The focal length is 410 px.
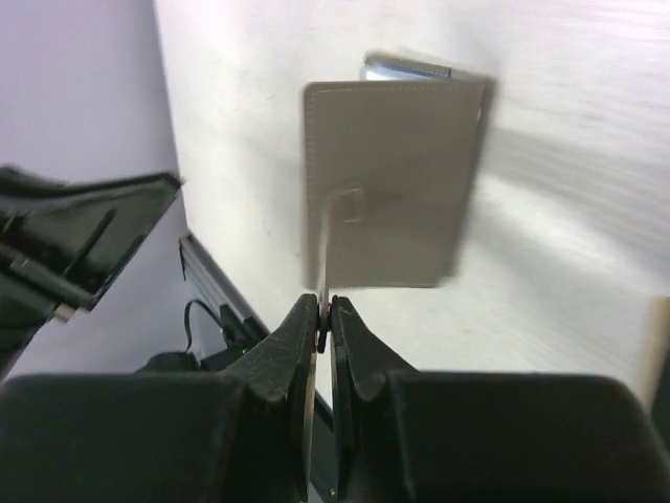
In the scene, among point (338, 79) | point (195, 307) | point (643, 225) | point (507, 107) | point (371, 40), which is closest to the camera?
point (643, 225)

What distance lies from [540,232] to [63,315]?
0.271m

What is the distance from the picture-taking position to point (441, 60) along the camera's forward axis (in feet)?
0.620

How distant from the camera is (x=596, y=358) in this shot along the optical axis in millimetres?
168

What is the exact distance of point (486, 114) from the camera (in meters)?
0.178

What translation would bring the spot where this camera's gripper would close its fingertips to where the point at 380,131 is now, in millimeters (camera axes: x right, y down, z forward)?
(22, -66, 15)

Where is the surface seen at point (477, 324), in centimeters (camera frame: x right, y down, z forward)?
(7.6, 3.9, 21.7)

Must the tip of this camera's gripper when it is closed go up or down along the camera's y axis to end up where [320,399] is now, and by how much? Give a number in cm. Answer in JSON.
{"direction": "down", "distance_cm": 13.6}

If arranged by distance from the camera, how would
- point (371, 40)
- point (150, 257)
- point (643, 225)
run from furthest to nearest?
point (150, 257), point (371, 40), point (643, 225)

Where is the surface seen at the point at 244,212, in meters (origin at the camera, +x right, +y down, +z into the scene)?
(-0.096, -0.041, 0.447)

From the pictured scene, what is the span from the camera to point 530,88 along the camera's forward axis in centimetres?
15.9

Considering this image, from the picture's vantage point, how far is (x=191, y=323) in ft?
2.752

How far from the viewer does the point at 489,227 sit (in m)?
0.194

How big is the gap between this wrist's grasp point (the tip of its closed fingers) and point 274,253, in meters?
0.268

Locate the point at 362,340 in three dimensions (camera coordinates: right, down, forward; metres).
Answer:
(0.007, 0.021, 0.098)

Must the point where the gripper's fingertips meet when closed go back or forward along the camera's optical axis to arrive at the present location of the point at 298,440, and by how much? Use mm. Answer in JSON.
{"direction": "back", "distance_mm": 87}

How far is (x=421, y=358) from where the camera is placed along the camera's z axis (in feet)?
0.870

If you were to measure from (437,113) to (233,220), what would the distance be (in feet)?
1.168

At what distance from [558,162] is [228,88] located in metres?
0.320

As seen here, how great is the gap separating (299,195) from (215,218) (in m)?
0.239

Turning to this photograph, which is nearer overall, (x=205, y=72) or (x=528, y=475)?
(x=528, y=475)

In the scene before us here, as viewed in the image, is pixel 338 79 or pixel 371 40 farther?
pixel 338 79

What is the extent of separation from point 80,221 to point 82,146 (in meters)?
0.416

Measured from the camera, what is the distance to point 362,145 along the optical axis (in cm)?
16.6

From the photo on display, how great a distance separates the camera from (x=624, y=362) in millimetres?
159

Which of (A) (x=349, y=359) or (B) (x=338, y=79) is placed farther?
(B) (x=338, y=79)
